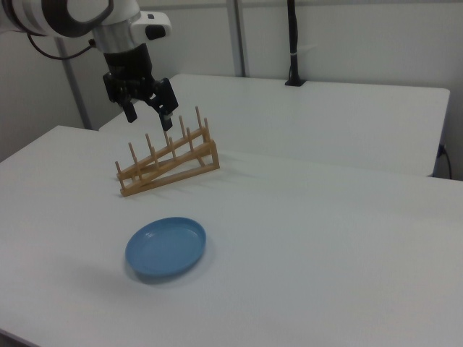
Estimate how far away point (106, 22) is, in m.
0.692
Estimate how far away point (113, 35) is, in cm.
70.5
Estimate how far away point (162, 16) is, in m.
0.745
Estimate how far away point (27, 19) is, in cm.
63.0
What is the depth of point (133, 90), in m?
0.793
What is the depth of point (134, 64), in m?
0.749
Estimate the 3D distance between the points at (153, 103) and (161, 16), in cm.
14.9
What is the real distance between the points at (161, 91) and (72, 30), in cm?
18.6
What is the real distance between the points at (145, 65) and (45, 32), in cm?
17.4
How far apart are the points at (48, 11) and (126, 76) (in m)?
0.181
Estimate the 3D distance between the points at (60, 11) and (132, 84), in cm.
21.2
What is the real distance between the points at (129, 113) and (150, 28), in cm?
20.2
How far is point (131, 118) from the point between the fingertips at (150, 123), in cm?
4.4
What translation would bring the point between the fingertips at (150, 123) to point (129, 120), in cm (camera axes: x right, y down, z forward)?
-4.4, -0.8, 1.0
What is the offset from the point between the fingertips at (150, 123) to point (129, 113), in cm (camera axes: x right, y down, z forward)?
-4.3, -2.1, 0.5
